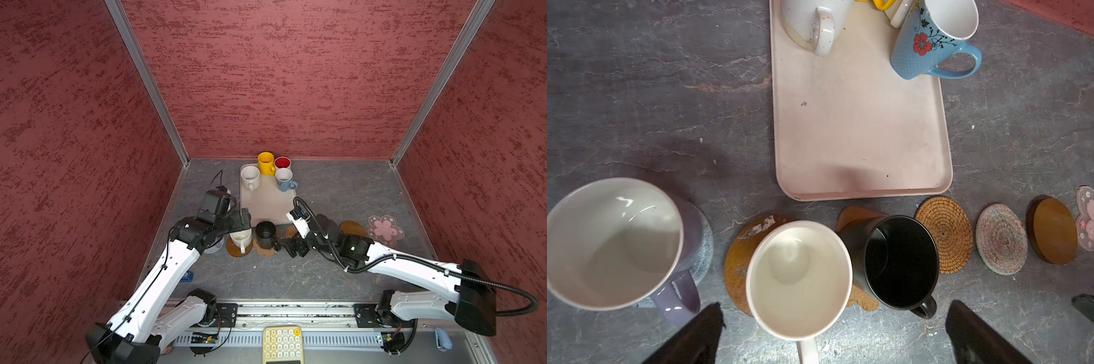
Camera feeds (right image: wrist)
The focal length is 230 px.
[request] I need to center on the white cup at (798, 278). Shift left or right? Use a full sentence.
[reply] Relative to the gripper, the white cup at (798, 278) is on the left.
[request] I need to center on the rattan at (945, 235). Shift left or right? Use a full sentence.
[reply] Relative to the gripper, the rattan at (945, 235) is on the right.
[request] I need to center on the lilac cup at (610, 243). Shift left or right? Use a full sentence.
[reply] Relative to the gripper, the lilac cup at (610, 243) is on the left.
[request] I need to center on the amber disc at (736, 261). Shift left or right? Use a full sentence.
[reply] Relative to the gripper, the amber disc at (736, 261) is on the left.
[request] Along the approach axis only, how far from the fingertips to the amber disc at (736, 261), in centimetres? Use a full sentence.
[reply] Ignoring sideways offset, the amber disc at (736, 261) is ahead of the fingertips along the gripper's axis by 13.4 centimetres.
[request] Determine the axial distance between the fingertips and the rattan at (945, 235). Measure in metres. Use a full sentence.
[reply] Counting only the direction the gripper points, the rattan at (945, 235) is ahead of the jaw tips by 0.215 metres.
